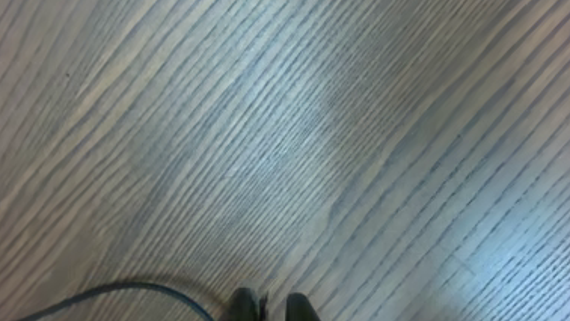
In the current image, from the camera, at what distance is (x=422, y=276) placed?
307mm

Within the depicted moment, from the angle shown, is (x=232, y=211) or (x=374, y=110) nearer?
(x=374, y=110)

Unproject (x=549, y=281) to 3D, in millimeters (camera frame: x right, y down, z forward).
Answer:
(160, 73, 299)

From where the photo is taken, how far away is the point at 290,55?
0.285 meters

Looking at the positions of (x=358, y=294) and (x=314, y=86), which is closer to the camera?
(x=314, y=86)

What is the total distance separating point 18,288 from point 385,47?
0.290 m

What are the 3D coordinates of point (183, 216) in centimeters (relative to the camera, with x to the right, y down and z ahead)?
(-6.5, 3.5, 31.3)

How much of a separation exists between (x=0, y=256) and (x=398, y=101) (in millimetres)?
282

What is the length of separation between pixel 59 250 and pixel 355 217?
19.6 centimetres

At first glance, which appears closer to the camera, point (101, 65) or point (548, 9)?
point (548, 9)

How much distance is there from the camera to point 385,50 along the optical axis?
0.280 m

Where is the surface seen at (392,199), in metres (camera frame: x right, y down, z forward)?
(0.065, 0.023, 0.298)

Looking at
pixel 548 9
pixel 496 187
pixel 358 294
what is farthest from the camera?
pixel 358 294

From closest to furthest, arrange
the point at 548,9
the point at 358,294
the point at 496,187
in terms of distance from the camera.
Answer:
the point at 548,9 → the point at 496,187 → the point at 358,294

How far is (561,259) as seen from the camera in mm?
296

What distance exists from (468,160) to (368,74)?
78 millimetres

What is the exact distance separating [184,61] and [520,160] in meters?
0.207

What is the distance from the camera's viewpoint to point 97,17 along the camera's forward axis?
292 millimetres

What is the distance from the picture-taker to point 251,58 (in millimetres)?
288

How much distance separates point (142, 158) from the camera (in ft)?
1.010

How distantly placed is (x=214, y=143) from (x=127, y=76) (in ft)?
0.223

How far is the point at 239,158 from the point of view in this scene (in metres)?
0.302

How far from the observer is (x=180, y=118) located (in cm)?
30.0
